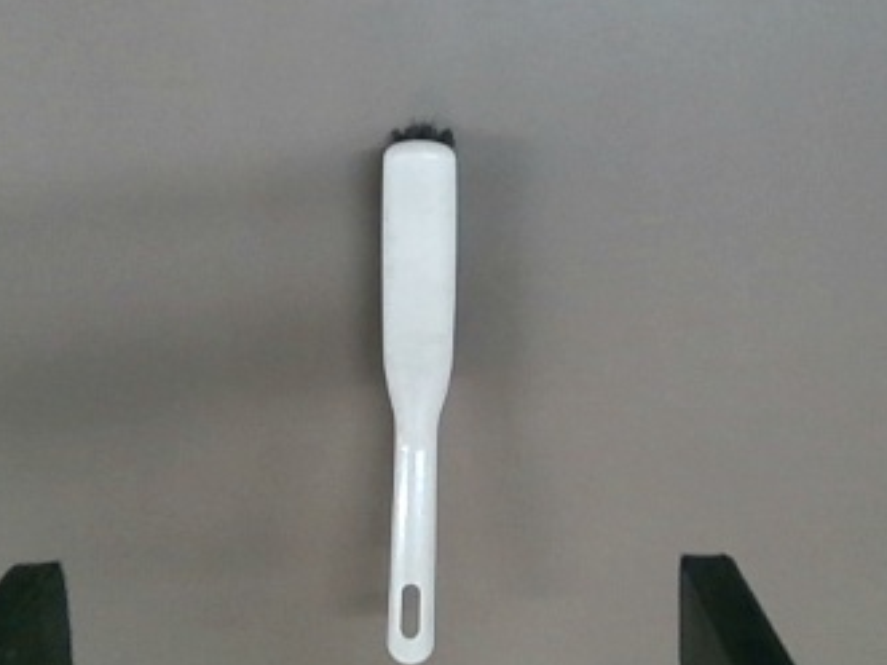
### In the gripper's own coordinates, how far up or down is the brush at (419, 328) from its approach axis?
down 0.055 metres

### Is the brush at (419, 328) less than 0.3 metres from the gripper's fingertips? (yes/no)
no

